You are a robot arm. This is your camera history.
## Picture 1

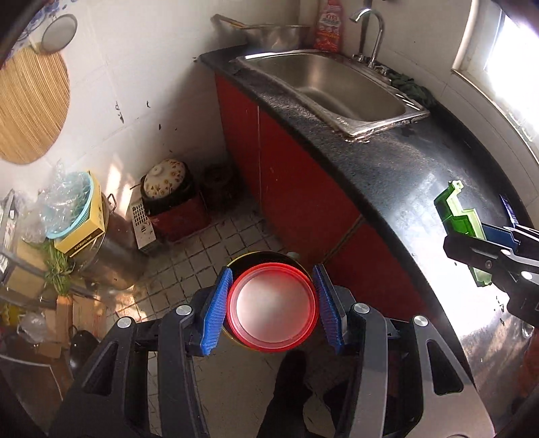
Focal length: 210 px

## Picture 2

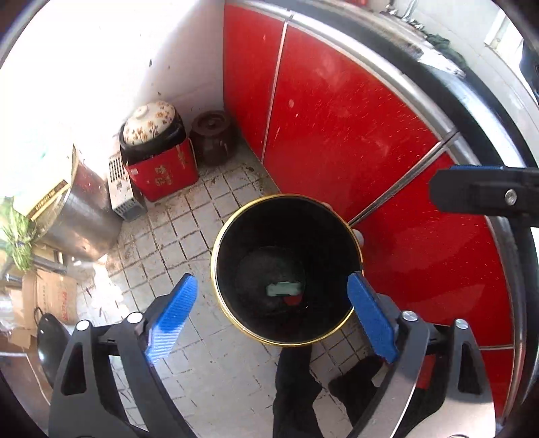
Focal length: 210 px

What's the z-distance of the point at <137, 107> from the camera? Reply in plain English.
I'd estimate 64.1 cm.
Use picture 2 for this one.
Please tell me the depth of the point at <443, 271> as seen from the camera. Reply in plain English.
Looks like 26.2 cm.
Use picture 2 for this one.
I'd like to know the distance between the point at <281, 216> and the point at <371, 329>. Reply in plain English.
Roughly 33.5 cm in a straight line.
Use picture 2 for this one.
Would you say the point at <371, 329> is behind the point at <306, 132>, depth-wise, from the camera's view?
No
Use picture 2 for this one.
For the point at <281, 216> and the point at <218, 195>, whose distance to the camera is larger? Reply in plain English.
The point at <218, 195>.
